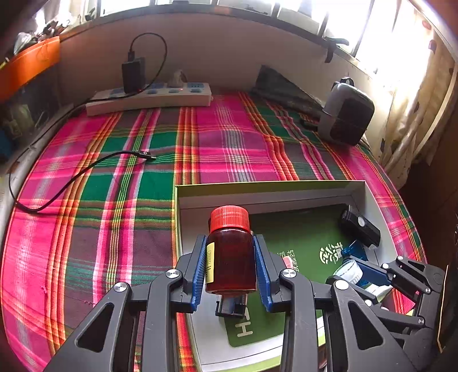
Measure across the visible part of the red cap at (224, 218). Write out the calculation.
True span ~ 2.6 cm
Endpoints: (210, 219), (248, 218)
Span in the image = sqrt((248 - 210)**2 + (219 - 218)**2) = 38 px
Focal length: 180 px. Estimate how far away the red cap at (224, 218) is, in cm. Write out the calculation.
Distance = focal length * true span / span in the image = 180 * 2.6 / 38 = 12.3 cm
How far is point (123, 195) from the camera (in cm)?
16.2
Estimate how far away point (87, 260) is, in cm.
11.4
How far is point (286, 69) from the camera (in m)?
0.345
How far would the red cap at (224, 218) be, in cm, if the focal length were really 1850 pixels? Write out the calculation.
Distance = focal length * true span / span in the image = 1850 * 2.6 / 38 = 126.6 cm
